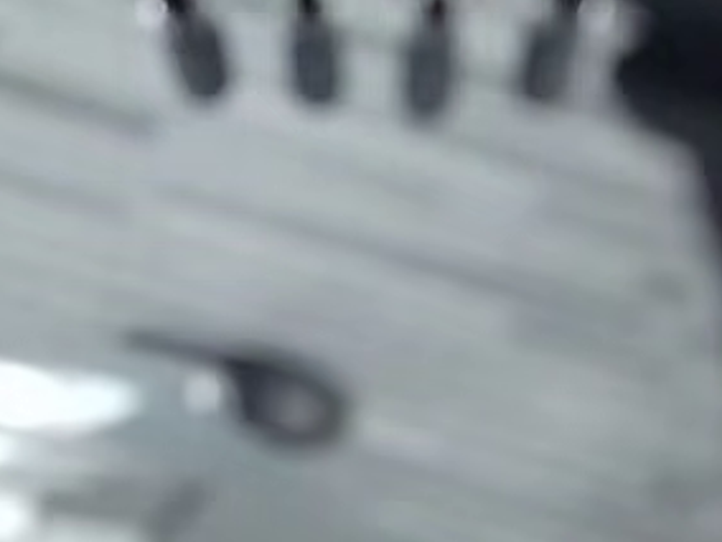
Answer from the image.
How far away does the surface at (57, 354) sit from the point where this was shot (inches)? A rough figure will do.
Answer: Relative to the camera, the surface at (57, 354) sits at a depth of 20 inches.
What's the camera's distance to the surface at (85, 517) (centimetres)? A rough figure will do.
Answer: Looking through the camera, the surface at (85, 517) is about 10 centimetres away.
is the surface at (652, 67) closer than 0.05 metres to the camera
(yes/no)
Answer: no
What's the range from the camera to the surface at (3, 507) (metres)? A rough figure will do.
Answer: Seen from the camera, the surface at (3, 507) lies at a depth of 0.11 metres.
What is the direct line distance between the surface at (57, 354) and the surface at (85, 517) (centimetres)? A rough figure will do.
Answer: Going straight from the surface at (57, 354) to the surface at (85, 517) covers 43 centimetres.
